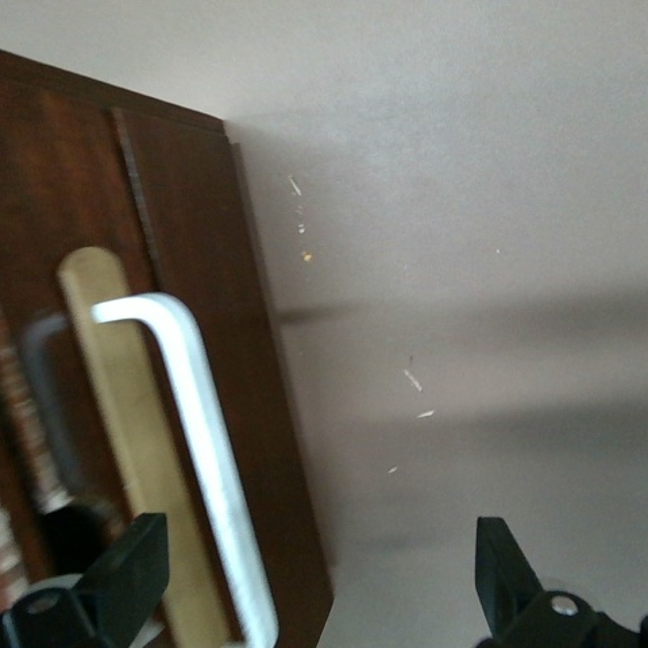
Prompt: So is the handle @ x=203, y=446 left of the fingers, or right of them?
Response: It's left for the handle @ x=203, y=446.

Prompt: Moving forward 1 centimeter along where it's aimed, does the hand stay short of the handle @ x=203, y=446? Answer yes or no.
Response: yes

